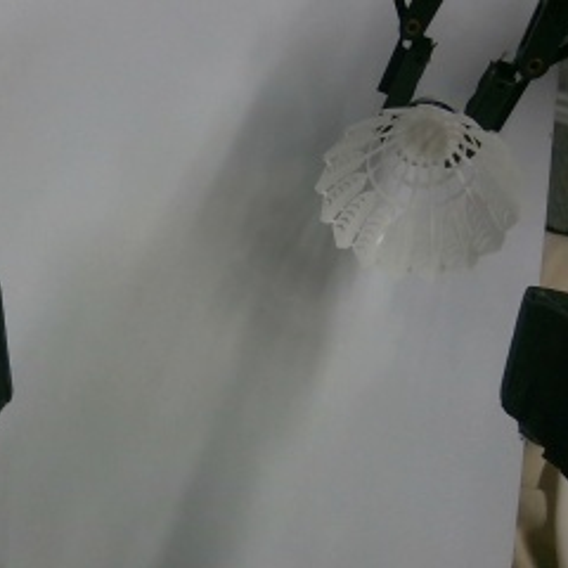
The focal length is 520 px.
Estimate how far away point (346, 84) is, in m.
0.346
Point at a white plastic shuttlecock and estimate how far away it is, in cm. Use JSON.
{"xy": [420, 183], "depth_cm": 19.9}
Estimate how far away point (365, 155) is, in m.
0.192
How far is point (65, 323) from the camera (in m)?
0.266
